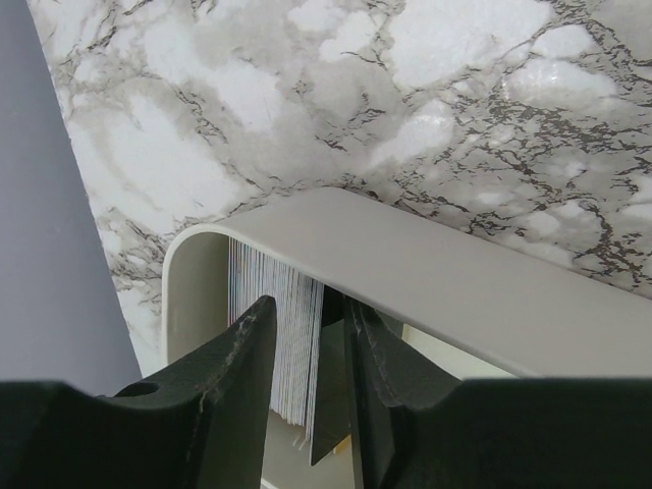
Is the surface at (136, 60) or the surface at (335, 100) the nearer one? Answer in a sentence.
The surface at (335, 100) is the nearer one.
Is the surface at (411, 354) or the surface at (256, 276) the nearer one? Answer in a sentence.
The surface at (411, 354) is the nearer one.
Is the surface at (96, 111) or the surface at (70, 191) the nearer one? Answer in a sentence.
The surface at (96, 111) is the nearer one.
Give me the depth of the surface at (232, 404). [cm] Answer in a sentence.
It's about 7.7 cm away.
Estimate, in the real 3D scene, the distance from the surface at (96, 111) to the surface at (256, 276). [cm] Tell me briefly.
Estimated: 18.8 cm.
